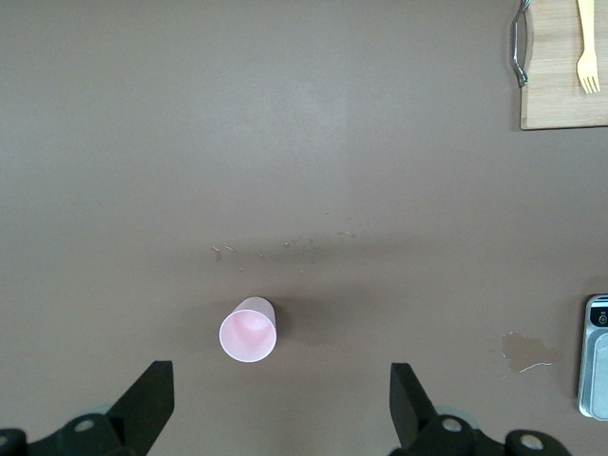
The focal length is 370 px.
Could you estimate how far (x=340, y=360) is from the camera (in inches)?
23.14

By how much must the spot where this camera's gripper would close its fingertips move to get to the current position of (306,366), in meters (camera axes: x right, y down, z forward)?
(0.009, 0.153, 0.425)

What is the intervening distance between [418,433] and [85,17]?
632mm

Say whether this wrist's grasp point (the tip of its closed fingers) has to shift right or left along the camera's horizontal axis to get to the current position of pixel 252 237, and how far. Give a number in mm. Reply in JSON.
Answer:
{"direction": "left", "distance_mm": 72}

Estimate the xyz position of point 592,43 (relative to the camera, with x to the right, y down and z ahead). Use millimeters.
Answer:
(391, -259, 502)

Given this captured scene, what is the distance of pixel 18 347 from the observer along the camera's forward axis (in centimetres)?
58.3

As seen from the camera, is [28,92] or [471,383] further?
[471,383]

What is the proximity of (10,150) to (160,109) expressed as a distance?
0.230 meters

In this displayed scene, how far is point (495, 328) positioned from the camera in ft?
1.901

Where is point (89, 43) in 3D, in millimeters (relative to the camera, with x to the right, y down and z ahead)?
(-304, -265, 511)

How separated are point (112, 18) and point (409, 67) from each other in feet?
1.378

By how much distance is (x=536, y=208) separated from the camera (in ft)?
1.802

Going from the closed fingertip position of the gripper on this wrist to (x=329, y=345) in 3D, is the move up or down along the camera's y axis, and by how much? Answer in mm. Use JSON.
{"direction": "down", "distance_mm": 117}

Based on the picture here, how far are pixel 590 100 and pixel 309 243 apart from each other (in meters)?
0.449

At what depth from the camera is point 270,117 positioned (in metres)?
0.527

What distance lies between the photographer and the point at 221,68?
0.517 meters

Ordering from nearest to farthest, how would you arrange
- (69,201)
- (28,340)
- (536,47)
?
1. (536,47)
2. (69,201)
3. (28,340)

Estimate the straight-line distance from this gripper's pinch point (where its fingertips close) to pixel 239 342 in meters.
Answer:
0.390

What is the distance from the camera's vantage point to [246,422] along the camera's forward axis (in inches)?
23.84

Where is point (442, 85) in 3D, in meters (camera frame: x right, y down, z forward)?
(0.192, -0.209, 0.521)

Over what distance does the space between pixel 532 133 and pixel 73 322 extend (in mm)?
755

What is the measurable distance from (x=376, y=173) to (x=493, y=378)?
38.5 centimetres

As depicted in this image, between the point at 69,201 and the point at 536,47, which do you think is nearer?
the point at 536,47

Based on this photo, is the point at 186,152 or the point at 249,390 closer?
the point at 186,152

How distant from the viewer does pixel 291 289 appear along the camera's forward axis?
569 mm

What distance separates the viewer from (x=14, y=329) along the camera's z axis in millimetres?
578

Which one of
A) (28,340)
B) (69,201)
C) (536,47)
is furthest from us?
(28,340)
